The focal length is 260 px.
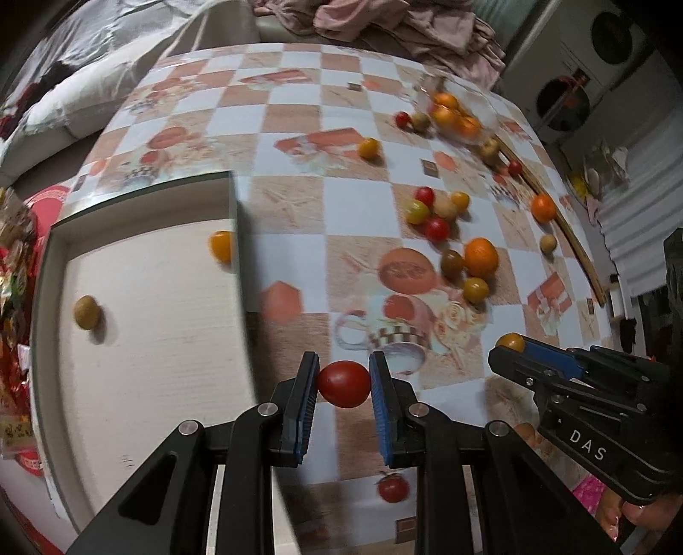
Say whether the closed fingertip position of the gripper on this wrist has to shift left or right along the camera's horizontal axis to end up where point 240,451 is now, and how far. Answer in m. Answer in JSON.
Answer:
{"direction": "left", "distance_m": 0.028}

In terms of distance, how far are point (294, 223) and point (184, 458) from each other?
187mm

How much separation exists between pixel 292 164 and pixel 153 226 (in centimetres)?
14.1

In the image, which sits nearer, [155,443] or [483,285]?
[155,443]

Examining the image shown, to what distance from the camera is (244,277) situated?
7.40 inches

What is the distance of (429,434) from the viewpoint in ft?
0.22

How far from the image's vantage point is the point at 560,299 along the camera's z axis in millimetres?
248

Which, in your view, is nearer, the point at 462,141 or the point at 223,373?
the point at 223,373

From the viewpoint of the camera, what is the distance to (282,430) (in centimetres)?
7.2

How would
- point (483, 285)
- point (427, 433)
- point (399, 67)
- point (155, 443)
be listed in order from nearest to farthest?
1. point (427, 433)
2. point (155, 443)
3. point (483, 285)
4. point (399, 67)

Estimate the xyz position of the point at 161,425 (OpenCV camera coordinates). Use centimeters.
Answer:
(-12.9, 9.4, 13.6)

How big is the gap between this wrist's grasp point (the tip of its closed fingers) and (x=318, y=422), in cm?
6.9

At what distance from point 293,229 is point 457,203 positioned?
16.1 centimetres

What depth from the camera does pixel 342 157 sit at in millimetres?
242

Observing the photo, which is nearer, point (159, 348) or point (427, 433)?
point (427, 433)

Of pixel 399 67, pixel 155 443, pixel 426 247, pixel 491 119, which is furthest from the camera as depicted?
pixel 399 67

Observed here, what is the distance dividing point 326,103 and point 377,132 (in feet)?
0.26

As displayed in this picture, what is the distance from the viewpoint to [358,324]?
0.19 m

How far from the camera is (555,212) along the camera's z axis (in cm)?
25.7

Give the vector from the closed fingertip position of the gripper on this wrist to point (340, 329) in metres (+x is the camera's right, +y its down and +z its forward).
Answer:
(-0.003, -0.007, 0.059)

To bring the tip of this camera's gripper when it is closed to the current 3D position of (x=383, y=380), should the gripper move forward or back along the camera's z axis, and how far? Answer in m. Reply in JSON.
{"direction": "back", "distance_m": 0.033}

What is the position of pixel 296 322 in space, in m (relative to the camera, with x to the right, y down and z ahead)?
(-0.034, 0.022, 0.185)

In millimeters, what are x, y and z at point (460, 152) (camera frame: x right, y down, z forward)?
(154, -184, 288)

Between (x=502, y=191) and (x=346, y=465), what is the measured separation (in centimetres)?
35.0

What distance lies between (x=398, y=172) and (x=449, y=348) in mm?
180

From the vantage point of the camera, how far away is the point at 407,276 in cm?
21.3

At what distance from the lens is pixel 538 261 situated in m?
0.26
